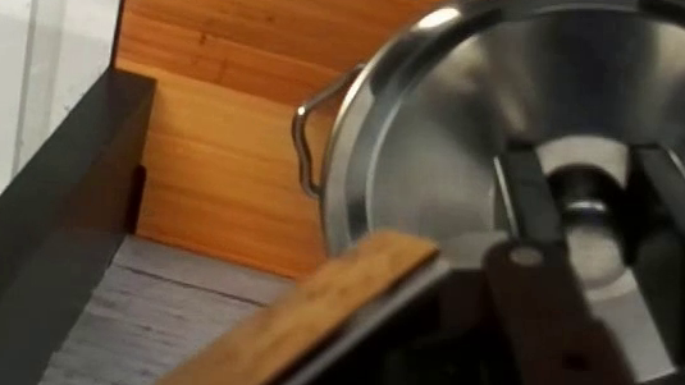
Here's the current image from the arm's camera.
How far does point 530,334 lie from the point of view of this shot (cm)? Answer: 10.2
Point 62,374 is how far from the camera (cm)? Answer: 21.9
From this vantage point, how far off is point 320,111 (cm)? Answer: 23.3
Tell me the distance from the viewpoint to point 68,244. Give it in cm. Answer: 20.5
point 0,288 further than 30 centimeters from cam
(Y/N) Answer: N.
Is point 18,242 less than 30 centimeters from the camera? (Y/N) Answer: Y.
